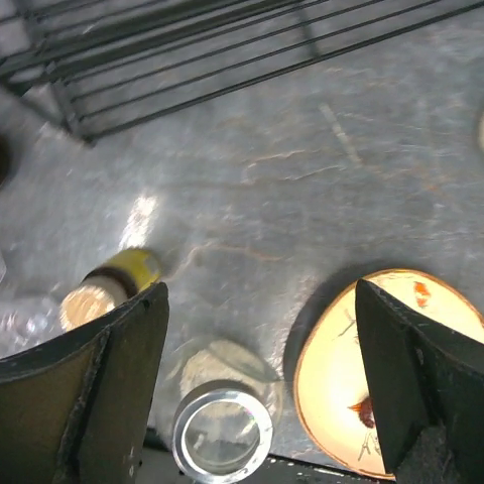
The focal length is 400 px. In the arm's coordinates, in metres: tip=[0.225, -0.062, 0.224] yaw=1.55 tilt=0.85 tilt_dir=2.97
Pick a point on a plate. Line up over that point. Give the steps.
Plate: pixel (341, 374)
Going straight down, the gripper lands at: (222, 258)
Error right in the image ≈ 0.110 m
Error up in the image ≈ -0.112 m
Image right, in the arm's axes = (cos(yaw), sin(yaw)) = (cos(1.55), sin(1.55)) = (0.021, 1.000)
Image up, in the arm's axes = (-sin(yaw), cos(yaw)) = (-1.000, 0.021)
Move = error right × image right + error up × image up = 0.110 × (0.021, 1.000) + (-0.112) × (-1.000, 0.021) = (0.114, 0.108) m
Goal = tip + move = (0.225, -0.062) + (0.114, 0.108) = (0.339, 0.046) m
Length of the move = √(0.114² + 0.108²) = 0.157 m
Lined up before moving (within 0.02 m)? 0.157 ≥ 0.02, so no
